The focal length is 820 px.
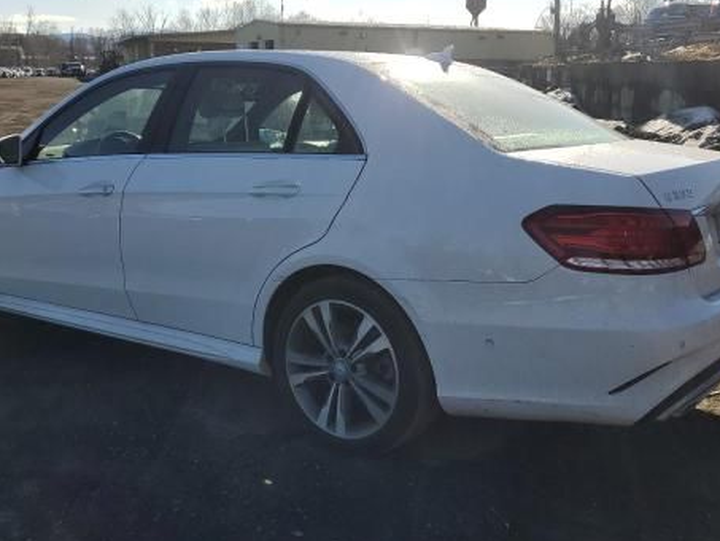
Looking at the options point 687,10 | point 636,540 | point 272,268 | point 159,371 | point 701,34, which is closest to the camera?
point 636,540

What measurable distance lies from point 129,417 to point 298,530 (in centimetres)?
126

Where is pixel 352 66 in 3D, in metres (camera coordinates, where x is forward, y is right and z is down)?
(3.54, -0.04, -0.88)

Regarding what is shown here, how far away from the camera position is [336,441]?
11.4ft

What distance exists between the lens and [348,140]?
3318 mm

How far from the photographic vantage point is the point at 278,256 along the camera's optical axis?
3.40 metres

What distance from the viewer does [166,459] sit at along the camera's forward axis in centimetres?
344

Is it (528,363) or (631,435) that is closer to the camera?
(528,363)

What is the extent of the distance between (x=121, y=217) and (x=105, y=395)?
0.91 m

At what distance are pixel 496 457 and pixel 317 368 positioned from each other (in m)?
0.84

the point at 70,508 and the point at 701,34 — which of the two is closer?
the point at 70,508

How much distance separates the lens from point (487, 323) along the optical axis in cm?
295

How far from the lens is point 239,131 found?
373 cm

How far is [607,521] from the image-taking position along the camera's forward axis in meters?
3.01

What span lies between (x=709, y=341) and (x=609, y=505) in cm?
72

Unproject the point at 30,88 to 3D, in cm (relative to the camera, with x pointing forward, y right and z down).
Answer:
(6314, -2575, -1424)

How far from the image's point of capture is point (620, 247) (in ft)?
9.08

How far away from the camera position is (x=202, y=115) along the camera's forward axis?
12.7ft

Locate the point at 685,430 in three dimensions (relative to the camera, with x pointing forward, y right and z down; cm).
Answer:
(372, 145, 71)

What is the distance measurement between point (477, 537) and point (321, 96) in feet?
6.10

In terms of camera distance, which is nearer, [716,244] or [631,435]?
[716,244]

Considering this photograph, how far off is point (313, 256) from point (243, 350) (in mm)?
641

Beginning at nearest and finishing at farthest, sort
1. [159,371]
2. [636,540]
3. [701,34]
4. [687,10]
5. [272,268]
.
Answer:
[636,540], [272,268], [159,371], [701,34], [687,10]
